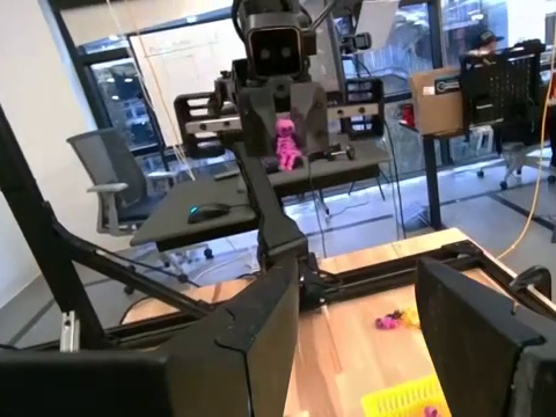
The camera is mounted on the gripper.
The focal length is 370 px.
### What's the approach distance from the fingertips to the yellow basket at pixel [403, 400] in cm? Tell me briefly.
22.7 centimeters ahead.

### how far left or right do the fingers have to go to be in line with the yellow basket at pixel [403, 400]
Give it in cm. Tell me briefly.
Best guess: 7.7 centimeters to the right.

